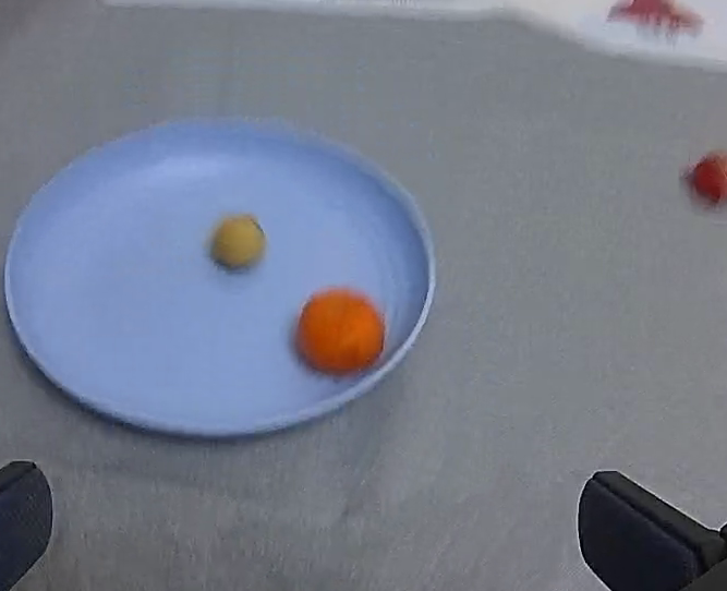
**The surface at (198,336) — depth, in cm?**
It's about 36.3 cm away.

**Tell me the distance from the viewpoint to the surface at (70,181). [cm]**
It's roughly 39.6 cm from the lens.

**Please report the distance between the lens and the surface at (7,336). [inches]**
Roughly 13.8 in.

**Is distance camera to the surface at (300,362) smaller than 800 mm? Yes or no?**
Yes

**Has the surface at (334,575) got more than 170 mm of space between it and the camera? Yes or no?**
Yes

